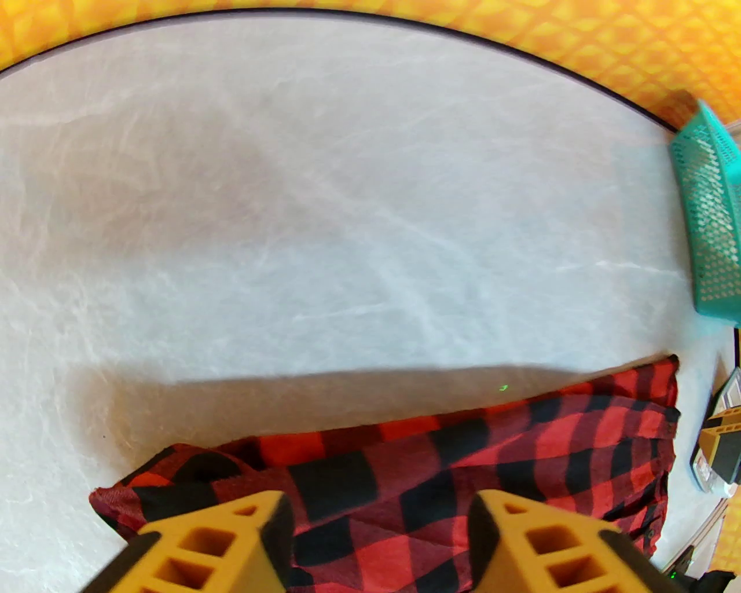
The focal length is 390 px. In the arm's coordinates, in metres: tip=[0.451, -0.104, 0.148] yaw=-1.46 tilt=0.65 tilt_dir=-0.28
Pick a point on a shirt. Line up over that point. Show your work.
Shirt: pixel (462, 458)
Where the gripper would land: (286, 410)
Offset right in the picture ≈ 0.105 m
Offset up in the picture ≈ -0.034 m
Picture right, in the arm's axes = (cos(yaw), sin(yaw)) = (cos(-1.46), sin(-1.46)) = (0.111, -0.994)
Picture up, in the arm's axes = (-sin(yaw), cos(yaw)) = (0.994, 0.111)
Move = offset right · picture right + offset up · picture up = 0.105 · (0.111, -0.994) + (-0.034) · (0.994, 0.111) = (-0.022, -0.108) m
Target = tip + move = (0.451, -0.104) + (-0.022, -0.108) = (0.429, -0.212) m
Length of the move = √((-0.022)² + (-0.108)²) = 0.110 m
Already lined up (within 0.02 m)? 0.110 ≥ 0.02, so no
